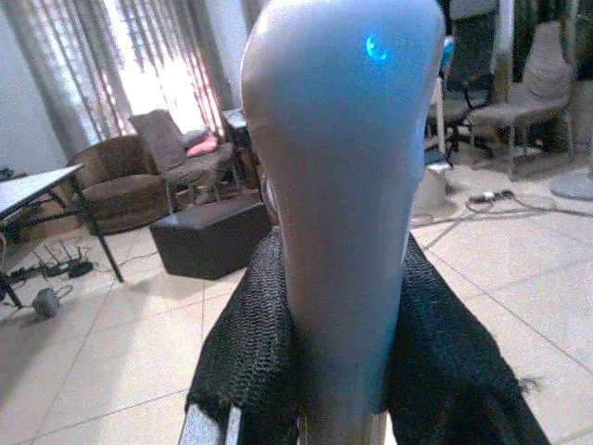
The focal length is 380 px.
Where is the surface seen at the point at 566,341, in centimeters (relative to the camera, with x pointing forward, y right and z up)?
(105.5, 75.1, -33.4)

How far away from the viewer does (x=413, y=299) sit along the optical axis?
6.6 cm

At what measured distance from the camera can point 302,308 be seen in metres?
0.061

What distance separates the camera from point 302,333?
6.3 centimetres

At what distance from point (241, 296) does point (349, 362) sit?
2.2 cm

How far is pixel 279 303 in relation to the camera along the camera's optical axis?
63mm

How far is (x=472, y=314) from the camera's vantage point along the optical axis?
0.221 ft

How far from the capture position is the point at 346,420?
0.236ft

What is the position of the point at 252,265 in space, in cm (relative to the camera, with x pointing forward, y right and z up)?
(7.7, -1.0, -0.9)

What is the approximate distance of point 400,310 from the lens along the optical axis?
0.220ft

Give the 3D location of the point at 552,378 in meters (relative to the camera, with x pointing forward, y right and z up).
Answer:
(0.968, 0.653, -0.402)

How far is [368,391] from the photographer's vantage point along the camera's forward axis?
2.68 inches

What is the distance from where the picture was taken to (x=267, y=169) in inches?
2.39
